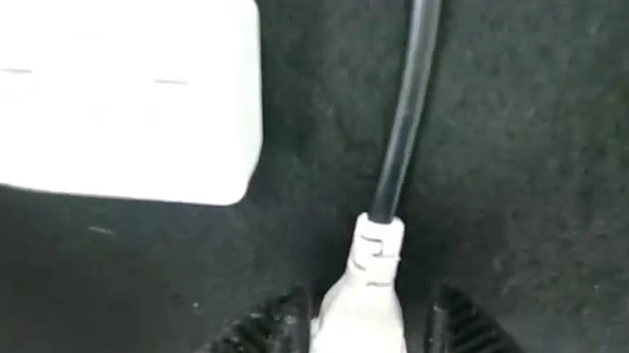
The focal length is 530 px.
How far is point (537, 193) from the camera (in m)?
0.109
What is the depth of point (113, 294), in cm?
12.7
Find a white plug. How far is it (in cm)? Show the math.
Position in the image: (356, 328)
Edge pixels: (322, 305), (401, 313)
Apparent size = √((401 - 322)² + (313 - 305)²) = 79 px
Real size ≈ 1.8 cm
Depth = focal length · real size / apparent size = 530 · 1.8 / 79 = 12.1 cm
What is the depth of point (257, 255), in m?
0.120
